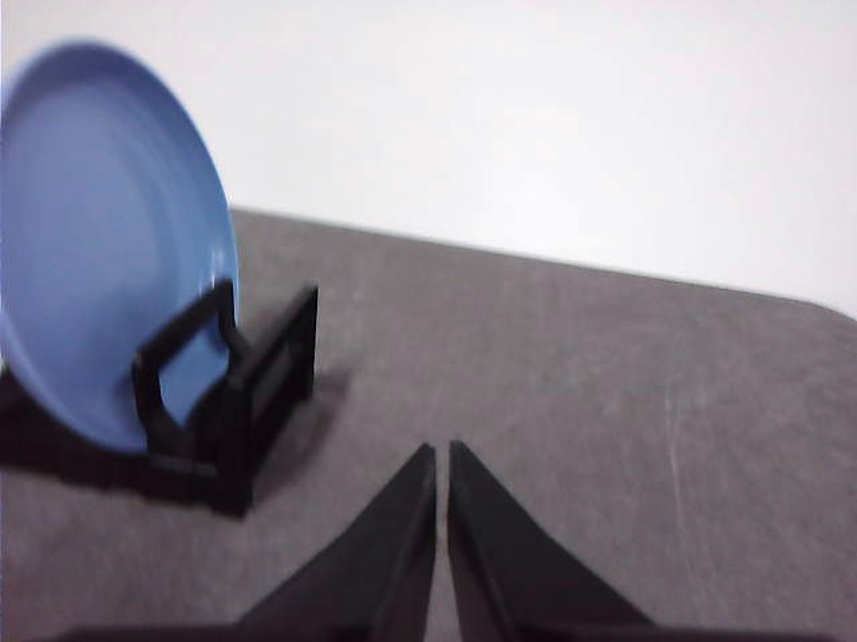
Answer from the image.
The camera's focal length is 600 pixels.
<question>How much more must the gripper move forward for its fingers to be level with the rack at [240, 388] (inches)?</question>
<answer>5.5 inches.</answer>
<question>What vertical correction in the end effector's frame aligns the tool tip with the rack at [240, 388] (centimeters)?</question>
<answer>Shift 5.6 centimeters down.</answer>
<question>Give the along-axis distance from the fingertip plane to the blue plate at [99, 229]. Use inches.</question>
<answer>Around 8.2 inches to go.</answer>
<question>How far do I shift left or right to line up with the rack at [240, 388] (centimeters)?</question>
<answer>My estimate is 9.1 centimeters left.</answer>
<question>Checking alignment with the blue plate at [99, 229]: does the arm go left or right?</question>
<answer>Looks like left.</answer>
